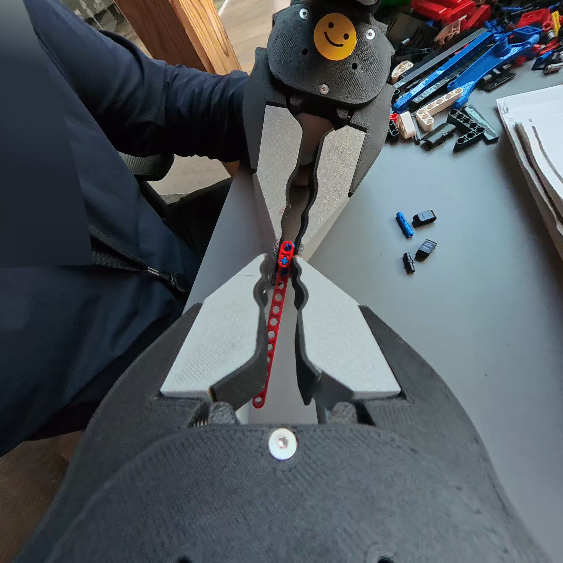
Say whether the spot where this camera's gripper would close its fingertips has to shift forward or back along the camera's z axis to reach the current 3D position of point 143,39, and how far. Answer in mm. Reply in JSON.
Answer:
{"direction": "forward", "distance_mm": 519}

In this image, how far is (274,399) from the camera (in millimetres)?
182

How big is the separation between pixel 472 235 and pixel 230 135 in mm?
293

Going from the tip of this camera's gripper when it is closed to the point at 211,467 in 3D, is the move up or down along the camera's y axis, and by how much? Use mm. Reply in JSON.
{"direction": "down", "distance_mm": 50}

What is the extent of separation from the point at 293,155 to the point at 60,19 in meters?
0.31

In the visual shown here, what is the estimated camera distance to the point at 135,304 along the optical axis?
280 millimetres

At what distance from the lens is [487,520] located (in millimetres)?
40

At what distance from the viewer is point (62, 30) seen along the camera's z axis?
0.24 metres

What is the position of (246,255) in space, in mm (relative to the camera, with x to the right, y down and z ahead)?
(-36, -27, 245)

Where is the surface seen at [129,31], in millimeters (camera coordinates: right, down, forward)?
(-1846, -3041, 2873)

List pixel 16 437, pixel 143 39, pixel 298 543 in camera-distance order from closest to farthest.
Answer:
pixel 298 543
pixel 16 437
pixel 143 39

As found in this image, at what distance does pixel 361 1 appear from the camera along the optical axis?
13.3 cm

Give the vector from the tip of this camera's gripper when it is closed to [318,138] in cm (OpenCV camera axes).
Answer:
(2.8, -9.1, 2.0)

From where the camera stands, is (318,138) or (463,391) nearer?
(463,391)

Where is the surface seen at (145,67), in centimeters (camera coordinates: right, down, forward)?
(-17.3, -27.1, 29.9)

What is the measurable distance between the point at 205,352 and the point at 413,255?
0.576 ft

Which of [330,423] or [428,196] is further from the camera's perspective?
[428,196]

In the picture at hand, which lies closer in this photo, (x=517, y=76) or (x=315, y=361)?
(x=315, y=361)

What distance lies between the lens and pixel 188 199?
1.565 ft

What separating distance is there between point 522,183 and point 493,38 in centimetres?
17.2

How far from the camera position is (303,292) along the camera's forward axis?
104 millimetres

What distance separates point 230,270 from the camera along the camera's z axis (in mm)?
245

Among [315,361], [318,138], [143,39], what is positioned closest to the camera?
[315,361]

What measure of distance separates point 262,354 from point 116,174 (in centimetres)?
30.8

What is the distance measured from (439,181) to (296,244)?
0.15m

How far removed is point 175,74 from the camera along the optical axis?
1.037 ft

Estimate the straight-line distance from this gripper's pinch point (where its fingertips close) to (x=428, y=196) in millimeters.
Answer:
147
